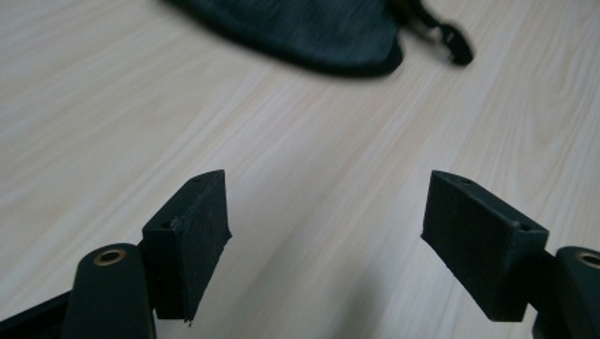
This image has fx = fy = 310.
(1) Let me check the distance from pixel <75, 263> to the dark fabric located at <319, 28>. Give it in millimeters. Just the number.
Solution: 183
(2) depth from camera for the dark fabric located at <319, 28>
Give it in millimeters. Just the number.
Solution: 201
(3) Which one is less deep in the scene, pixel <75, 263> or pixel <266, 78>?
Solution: pixel <75, 263>
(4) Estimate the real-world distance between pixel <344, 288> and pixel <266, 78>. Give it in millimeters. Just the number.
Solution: 125
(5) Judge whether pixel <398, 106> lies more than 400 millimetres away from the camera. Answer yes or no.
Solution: No
